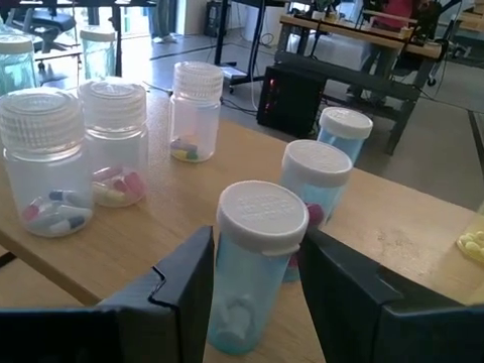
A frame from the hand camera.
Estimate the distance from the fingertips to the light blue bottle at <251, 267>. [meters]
0.017

